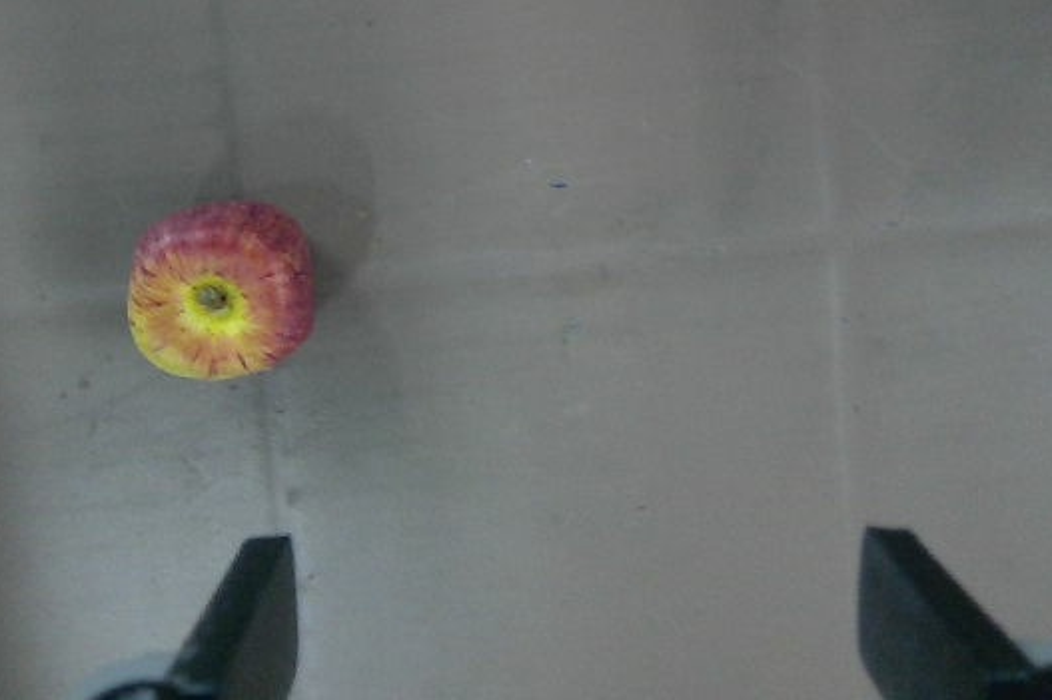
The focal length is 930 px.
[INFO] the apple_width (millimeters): 62
